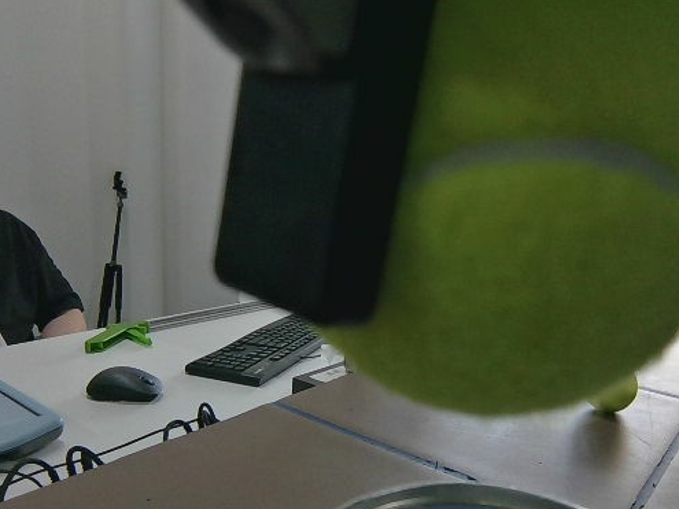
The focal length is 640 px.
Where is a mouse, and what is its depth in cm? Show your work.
Location: (115, 384)
Endpoints: (124, 367), (124, 401)
Size in the image = 401 - 367 = 34 px
True size ≈ 5.4 cm
Distance = focal length × true size / size in the image = 640 × 5.4 / 34 = 101.6 cm
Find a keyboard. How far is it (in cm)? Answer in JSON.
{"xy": [253, 358], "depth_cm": 114.3}
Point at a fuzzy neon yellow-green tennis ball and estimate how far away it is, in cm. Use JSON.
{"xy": [572, 206], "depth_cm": 9.7}
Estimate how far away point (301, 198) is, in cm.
8.7
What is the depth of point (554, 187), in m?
0.10
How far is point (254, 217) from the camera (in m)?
0.09
